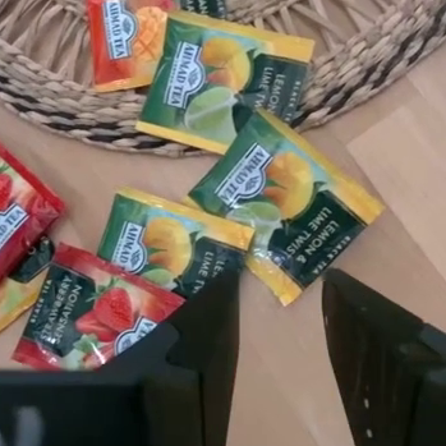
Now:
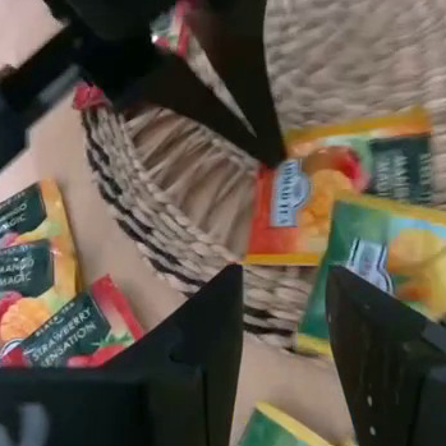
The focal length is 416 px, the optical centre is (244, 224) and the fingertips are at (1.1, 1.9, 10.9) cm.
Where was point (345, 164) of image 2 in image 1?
[161, 0]
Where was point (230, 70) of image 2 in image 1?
out of view
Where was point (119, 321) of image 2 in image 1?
out of view
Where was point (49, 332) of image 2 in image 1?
out of view
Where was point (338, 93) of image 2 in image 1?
out of view
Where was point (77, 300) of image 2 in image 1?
out of view
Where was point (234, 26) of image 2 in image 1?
out of view
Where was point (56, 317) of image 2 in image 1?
out of view
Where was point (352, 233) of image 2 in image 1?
[178, 39]
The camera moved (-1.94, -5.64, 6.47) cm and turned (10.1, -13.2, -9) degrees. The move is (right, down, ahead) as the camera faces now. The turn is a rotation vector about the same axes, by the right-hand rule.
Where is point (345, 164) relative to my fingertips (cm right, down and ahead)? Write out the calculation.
Match in image 1: (161, 0)
Lens distortion: small
Without the rotation = (161, 0) rotated by (-10.1, 13.2, 9) degrees = (288, 87)
Parallax in y = 87 − 164 = -77 px
Pixels from centre = 87 − 224 = -137 px
Depth = (focal length × move down − pixels from centre × move ahead) ÷ parallax = (416 × (-5.64) − (-137) × 6.47) ÷ (-77) = (-2346.24 − (-886.39)) ÷ (-77) = -1459.85 ÷ (-77) = 19.0 cm
Right of the camera = (x − centre x) × depth ÷ focal length = (345 − 244) × 19.0 ÷ 416 = 4.6 cm
Down from the camera = (y − centre y) × depth ÷ focal length = (164 − 224) × 19.0 ÷ 416 = -2.7 cm
From the fingertips = (right, down, depth) − fingertips = (4.6, -2.7, 19.0) − (1.1, 1.9, 10.9) = (3.5, -4.6, 8.1) cm
Between the fingers? no
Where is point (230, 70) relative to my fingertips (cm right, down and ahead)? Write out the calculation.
Match in image 1: out of view, so can't triangulate
Depth by eye ≈ 15.5 cm
Right of the camera = (x − centre x) × depth ÷ focal length = (230 − 244) × 15.5 ÷ 416 = -0.5 cm
Down from the camera = (y − centre y) × depth ÷ focal length = (70 − 224) × 15.5 ÷ 416 = -5.7 cm
From the fingertips = (right, down, depth) − fingertips = (-0.5, -5.7, 15.5) − (1.1, 1.9, 10.9) = (-1.6, -7.6, 4.6) cm
Between the fingers? no
